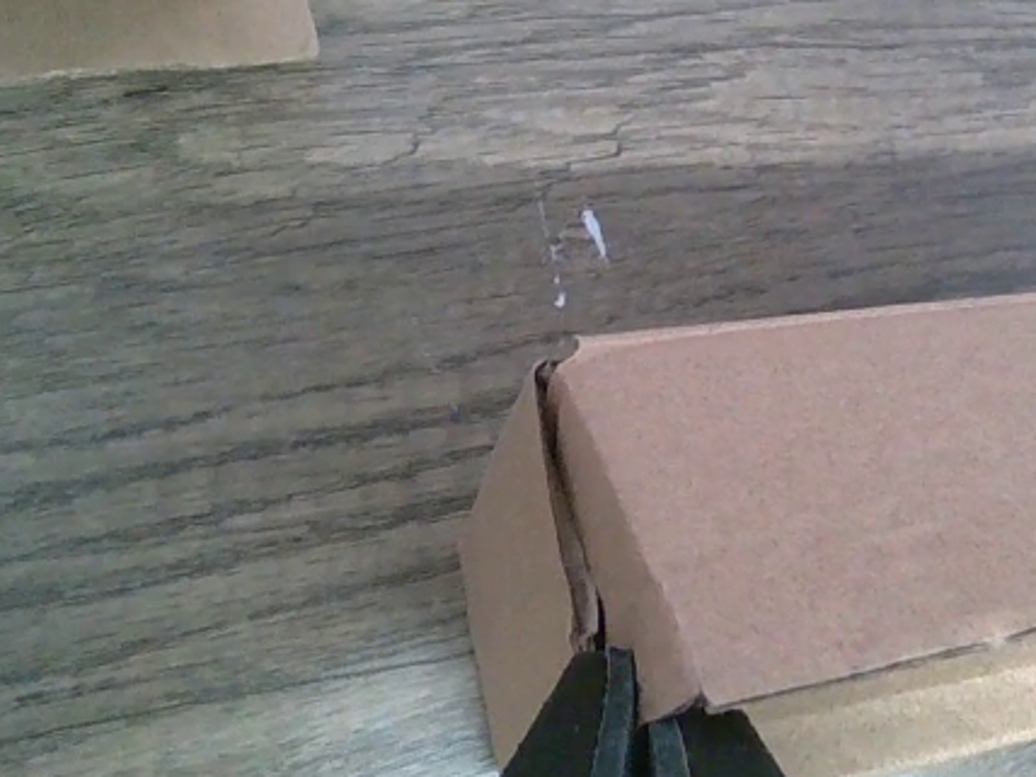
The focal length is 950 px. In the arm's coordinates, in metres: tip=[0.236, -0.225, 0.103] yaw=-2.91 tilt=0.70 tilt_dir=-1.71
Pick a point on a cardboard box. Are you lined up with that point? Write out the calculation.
Cardboard box: at (918, 533)
Going straight down, the gripper lands at: (524, 650)
Error right in the image ≈ 0.024 m
Error up in the image ≈ 0.016 m
Image right, in the arm's axes = (cos(yaw), sin(yaw)) = (cos(-2.91), sin(-2.91)) = (-0.973, -0.230)
Image up, in the arm's axes = (-sin(yaw), cos(yaw)) = (0.230, -0.973)
Move = error right * image right + error up * image up = 0.024 * (-0.973, -0.230) + 0.016 * (0.230, -0.973) = (-0.020, -0.021) m
Target = tip + move = (0.236, -0.225) + (-0.020, -0.021) = (0.216, -0.246) m
Length of the move = sqrt((-0.020)^2 + (-0.021)^2) = 0.029 m
Lined up (within 0.02 m)? 0.029 >= 0.02, so no
